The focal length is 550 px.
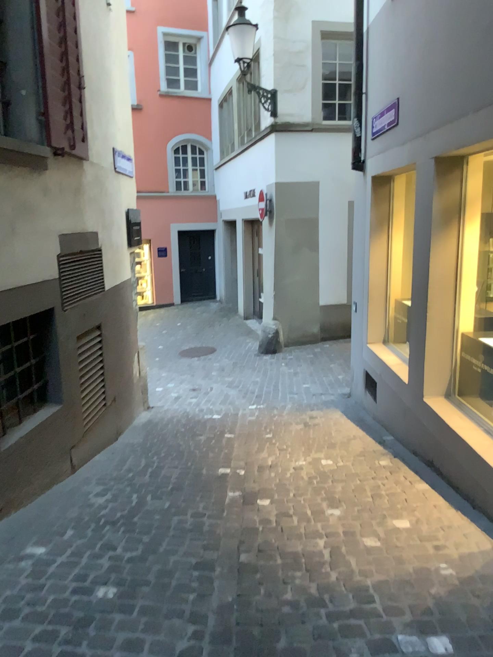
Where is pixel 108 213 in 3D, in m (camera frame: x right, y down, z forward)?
(-1.18, -0.93, 4.68)

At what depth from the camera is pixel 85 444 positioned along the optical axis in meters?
4.20

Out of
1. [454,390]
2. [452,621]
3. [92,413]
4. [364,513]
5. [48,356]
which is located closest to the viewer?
[452,621]

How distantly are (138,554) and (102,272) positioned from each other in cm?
255

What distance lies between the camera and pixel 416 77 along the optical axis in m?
4.02

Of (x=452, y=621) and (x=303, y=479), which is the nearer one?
(x=452, y=621)

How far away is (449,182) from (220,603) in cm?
304

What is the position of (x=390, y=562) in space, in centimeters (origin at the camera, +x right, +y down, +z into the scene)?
(69, 114, 258)

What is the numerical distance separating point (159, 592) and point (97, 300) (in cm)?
264

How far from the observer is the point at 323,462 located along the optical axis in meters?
4.13

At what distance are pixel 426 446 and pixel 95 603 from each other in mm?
2640

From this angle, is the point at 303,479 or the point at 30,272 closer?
the point at 30,272

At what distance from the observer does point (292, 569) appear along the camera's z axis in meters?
2.56

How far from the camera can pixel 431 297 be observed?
4031 millimetres

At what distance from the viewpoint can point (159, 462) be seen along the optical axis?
13.7 ft

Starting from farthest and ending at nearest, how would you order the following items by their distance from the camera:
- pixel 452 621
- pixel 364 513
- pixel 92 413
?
1. pixel 92 413
2. pixel 364 513
3. pixel 452 621

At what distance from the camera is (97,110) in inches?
173

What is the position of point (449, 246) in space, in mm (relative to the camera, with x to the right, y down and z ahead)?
(1455, -534, 3891)

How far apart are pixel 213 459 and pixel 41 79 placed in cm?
294

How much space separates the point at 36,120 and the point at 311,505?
2.96 m

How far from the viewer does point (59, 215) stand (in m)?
3.67

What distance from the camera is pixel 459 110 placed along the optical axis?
325 cm

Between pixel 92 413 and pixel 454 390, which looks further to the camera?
pixel 92 413
